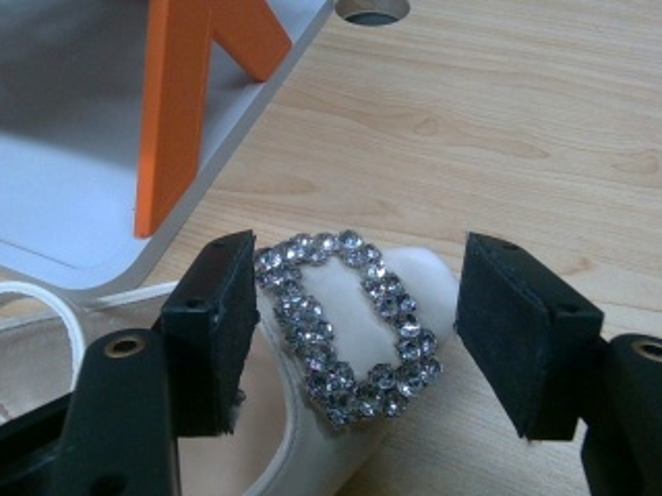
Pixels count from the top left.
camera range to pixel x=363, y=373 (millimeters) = 116
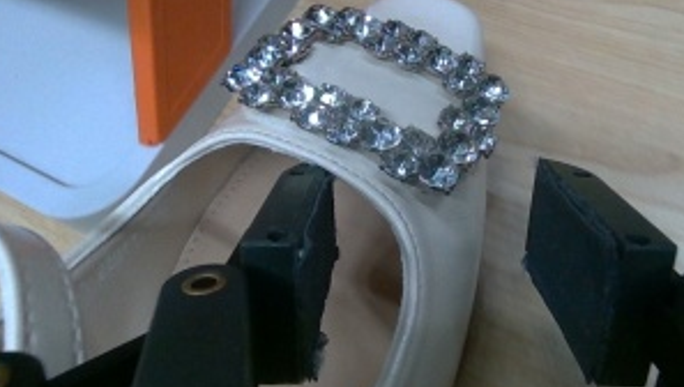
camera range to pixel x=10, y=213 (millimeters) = 164
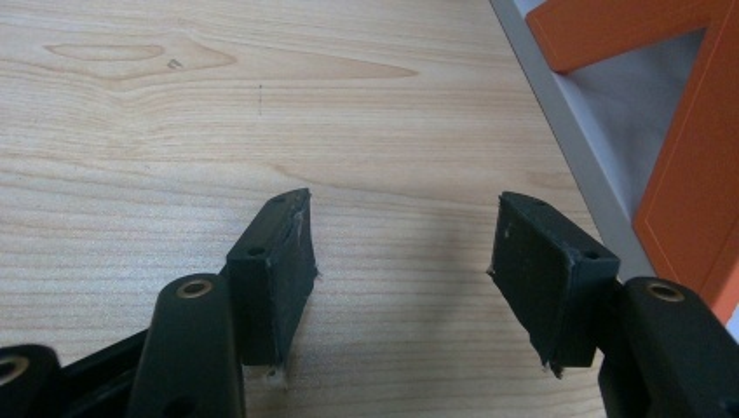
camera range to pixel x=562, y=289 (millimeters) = 71
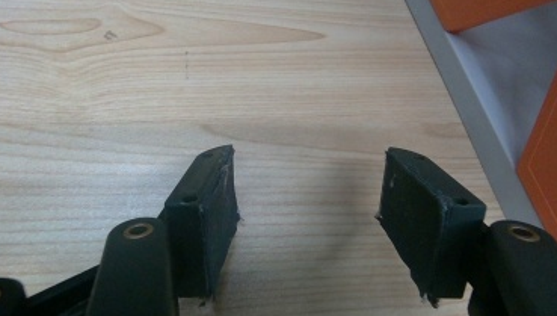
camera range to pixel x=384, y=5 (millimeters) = 175
